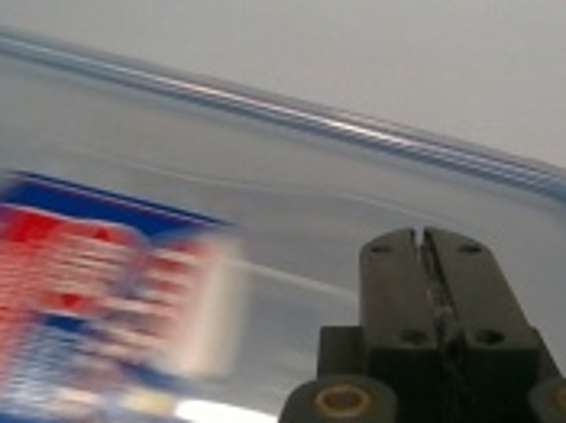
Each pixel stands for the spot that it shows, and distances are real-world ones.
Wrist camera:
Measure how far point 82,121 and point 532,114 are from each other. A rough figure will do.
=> 6in.
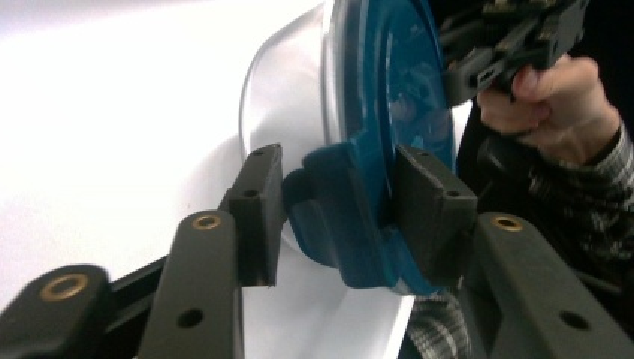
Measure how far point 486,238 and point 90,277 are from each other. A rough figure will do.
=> 3in.
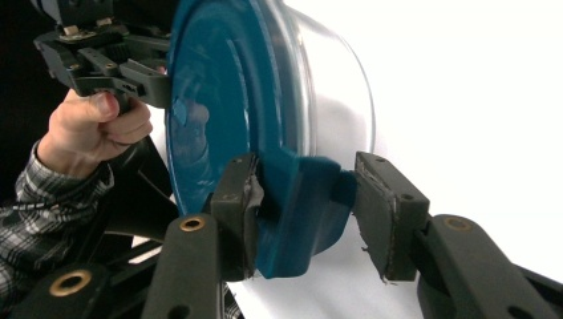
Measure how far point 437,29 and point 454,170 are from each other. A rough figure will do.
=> 4in.
